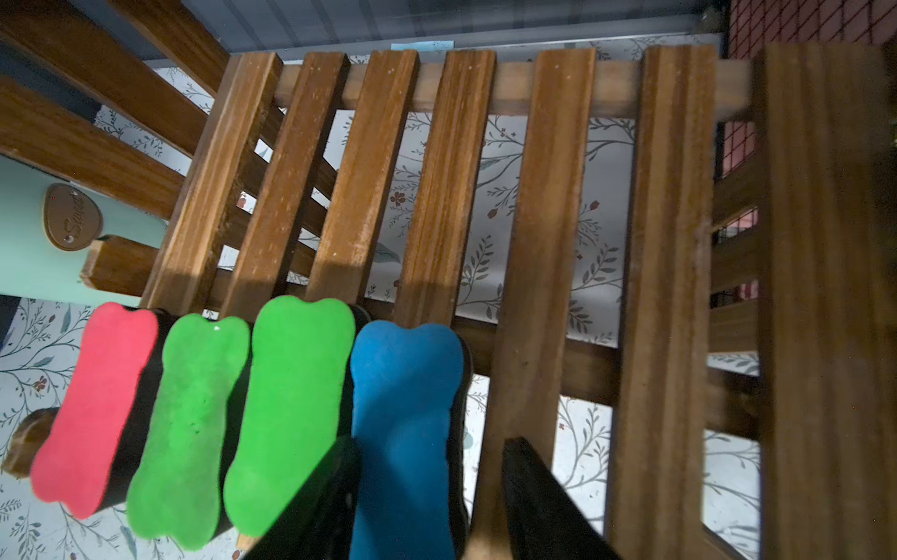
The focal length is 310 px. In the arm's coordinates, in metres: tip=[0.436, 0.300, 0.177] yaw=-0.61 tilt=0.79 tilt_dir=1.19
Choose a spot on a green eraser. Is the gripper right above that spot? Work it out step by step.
Green eraser: at (188, 427)
Where the gripper would land: (436, 453)
Error right in the picture ≈ -0.088 m
Error up in the picture ≈ 0.003 m
Picture right, in the arm's axes = (cos(yaw), sin(yaw)) = (cos(-0.61), sin(-0.61)) = (0.820, -0.573)
Picture up, in the arm's axes = (-sin(yaw), cos(yaw)) = (0.573, 0.820)
Move = error right × picture right + error up × picture up = -0.088 × (0.820, -0.573) + 0.003 × (0.573, 0.820) = (-0.070, 0.053) m
Goal = tip + move = (0.436, 0.300) + (-0.070, 0.053) = (0.366, 0.353) m
Distance to move = √((-0.070)² + 0.053²) = 0.088 m
Lined up (within 0.02 m)? 0.088 ≥ 0.02, so no
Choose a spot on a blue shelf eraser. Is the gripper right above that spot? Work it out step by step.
Blue shelf eraser: at (404, 388)
Where the gripper would land: (436, 453)
Error right in the picture ≈ -0.010 m
Error up in the picture ≈ 0.018 m
Picture right, in the arm's axes = (cos(yaw), sin(yaw)) = (cos(-0.61), sin(-0.61)) = (0.820, -0.573)
Picture up, in the arm's axes = (-sin(yaw), cos(yaw)) = (0.573, 0.820)
Move = error right × picture right + error up × picture up = -0.010 × (0.820, -0.573) + 0.018 × (0.573, 0.820) = (0.002, 0.020) m
Goal = tip + move = (0.436, 0.300) + (0.002, 0.020) = (0.438, 0.320) m
Distance to move = √(0.002² + 0.020²) = 0.02010 m
Lined up (within 0.02 m)? 0.02010 ≥ 0.02, so no
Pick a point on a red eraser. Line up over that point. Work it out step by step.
Red eraser: at (97, 402)
Where the gripper would land: (436, 453)
Error right in the picture ≈ -0.131 m
Error up in the picture ≈ 0.010 m
Picture right, in the arm's axes = (cos(yaw), sin(yaw)) = (cos(-0.61), sin(-0.61)) = (0.820, -0.573)
Picture up, in the arm's axes = (-sin(yaw), cos(yaw)) = (0.573, 0.820)
Move = error right × picture right + error up × picture up = -0.131 × (0.820, -0.573) + 0.010 × (0.573, 0.820) = (-0.102, 0.083) m
Goal = tip + move = (0.436, 0.300) + (-0.102, 0.083) = (0.334, 0.383) m
Distance to move = √((-0.102)² + 0.083²) = 0.132 m
Lined up to begin with (within 0.02 m)? 0.132 ≥ 0.02, so no
